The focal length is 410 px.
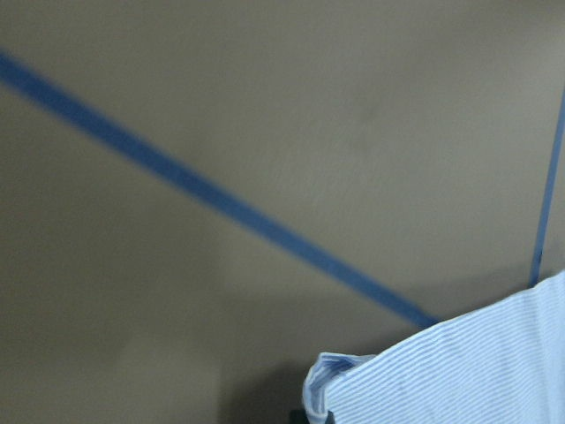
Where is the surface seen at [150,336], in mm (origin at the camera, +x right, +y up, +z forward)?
(-53, -49, 163)

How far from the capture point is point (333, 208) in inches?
8.16

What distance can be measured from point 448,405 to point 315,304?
0.334ft

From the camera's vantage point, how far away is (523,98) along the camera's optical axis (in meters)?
0.29

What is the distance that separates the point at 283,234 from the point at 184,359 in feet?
0.23

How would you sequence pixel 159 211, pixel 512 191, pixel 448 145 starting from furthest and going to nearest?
pixel 512 191, pixel 448 145, pixel 159 211

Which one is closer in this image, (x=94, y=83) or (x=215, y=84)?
(x=94, y=83)

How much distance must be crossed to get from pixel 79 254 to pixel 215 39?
4.20 inches

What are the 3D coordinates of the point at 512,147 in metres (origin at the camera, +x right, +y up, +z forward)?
(0.160, 0.047, 0.285)

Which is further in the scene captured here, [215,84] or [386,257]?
[386,257]

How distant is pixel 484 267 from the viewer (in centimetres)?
26.4

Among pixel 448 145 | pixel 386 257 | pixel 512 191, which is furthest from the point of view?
pixel 512 191

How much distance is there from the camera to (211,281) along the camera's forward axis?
6.91 inches

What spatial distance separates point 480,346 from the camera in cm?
24.8

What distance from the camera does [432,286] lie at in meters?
0.24

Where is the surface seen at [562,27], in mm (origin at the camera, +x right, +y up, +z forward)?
(224, 150, 326)

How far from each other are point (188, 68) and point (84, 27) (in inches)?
1.61

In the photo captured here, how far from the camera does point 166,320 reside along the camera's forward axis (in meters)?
0.17

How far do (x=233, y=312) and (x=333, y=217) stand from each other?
0.224 feet

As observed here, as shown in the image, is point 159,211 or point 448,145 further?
point 448,145

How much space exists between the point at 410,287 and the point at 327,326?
0.193 ft

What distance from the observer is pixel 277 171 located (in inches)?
7.58

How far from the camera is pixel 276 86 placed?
0.637 ft
